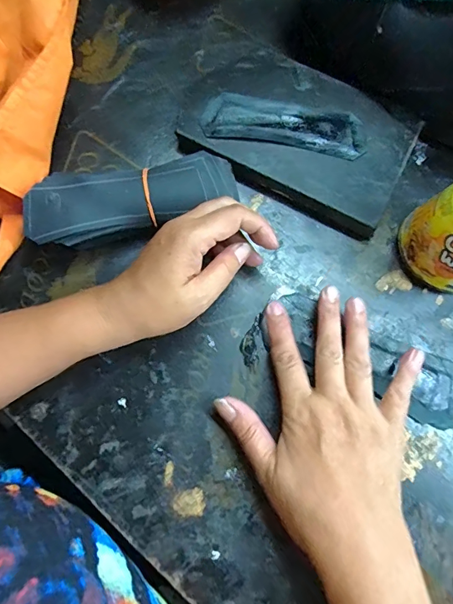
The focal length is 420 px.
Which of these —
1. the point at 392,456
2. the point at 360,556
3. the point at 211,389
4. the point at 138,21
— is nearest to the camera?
the point at 360,556

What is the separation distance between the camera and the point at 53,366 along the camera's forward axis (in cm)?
29.9

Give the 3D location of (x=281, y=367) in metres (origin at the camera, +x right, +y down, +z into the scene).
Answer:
(0.040, 0.045, 0.324)

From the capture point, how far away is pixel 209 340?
0.343 metres

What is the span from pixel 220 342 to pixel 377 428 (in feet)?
0.413

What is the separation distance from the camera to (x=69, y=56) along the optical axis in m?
0.311

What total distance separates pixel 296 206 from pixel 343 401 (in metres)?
0.169

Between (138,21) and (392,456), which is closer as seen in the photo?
(392,456)

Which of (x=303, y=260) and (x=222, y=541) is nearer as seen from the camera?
(x=222, y=541)

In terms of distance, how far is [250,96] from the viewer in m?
0.369

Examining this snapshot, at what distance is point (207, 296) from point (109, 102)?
0.770 feet

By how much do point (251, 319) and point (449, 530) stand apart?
0.653 feet

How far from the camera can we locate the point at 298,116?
0.363m

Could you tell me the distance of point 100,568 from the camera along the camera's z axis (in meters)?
0.285

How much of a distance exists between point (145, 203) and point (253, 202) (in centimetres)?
10.0

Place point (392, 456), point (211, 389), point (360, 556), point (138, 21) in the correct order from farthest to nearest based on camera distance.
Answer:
point (138, 21)
point (211, 389)
point (392, 456)
point (360, 556)

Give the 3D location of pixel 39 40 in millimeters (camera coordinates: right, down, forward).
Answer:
(-152, -211, 300)

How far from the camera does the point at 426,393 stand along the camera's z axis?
34.0cm

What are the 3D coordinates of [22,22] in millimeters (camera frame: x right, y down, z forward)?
(-167, -228, 300)

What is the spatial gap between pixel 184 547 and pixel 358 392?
15.9 centimetres

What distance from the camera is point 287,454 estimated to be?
0.980 feet

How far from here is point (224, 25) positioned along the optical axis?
1.350 feet

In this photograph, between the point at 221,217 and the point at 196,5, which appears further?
the point at 196,5
